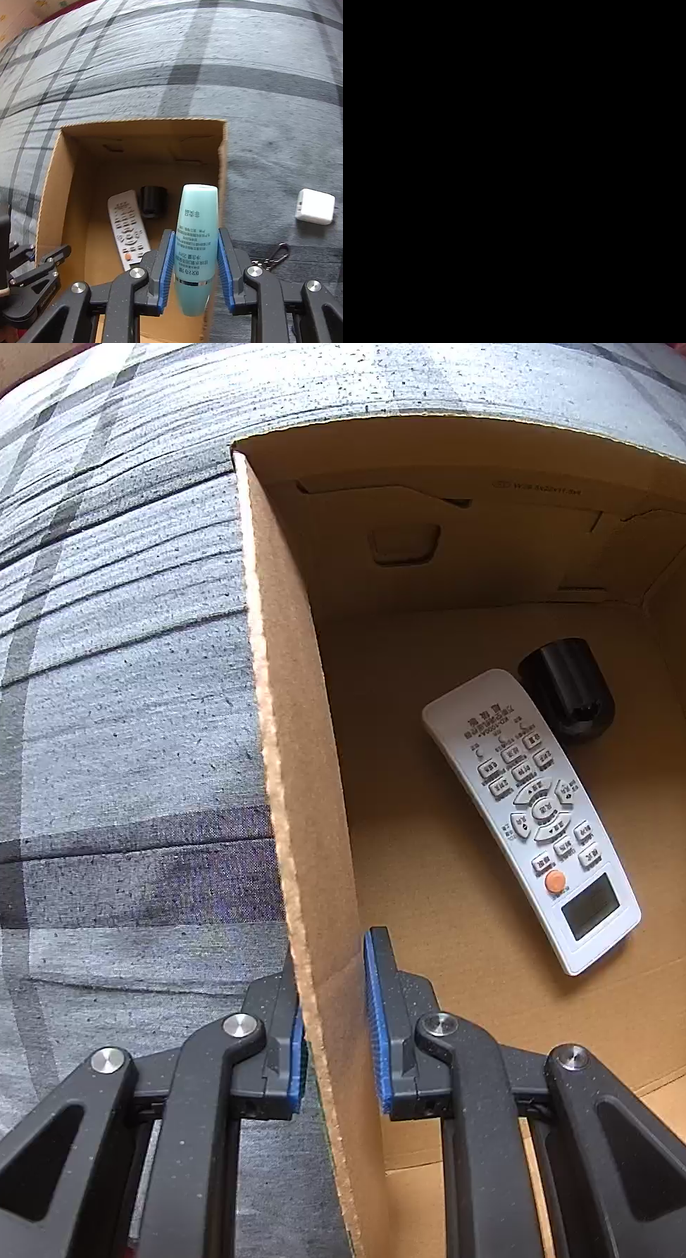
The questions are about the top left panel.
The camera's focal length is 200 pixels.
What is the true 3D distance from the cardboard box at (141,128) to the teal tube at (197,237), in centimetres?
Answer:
14.4cm.
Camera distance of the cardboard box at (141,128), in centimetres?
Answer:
20.9cm.
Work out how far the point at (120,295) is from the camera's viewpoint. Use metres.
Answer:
0.064m.
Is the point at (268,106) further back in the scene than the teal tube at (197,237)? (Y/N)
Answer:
Y.
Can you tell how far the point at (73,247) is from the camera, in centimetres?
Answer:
26.0cm.
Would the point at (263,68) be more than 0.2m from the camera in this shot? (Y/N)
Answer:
Y.
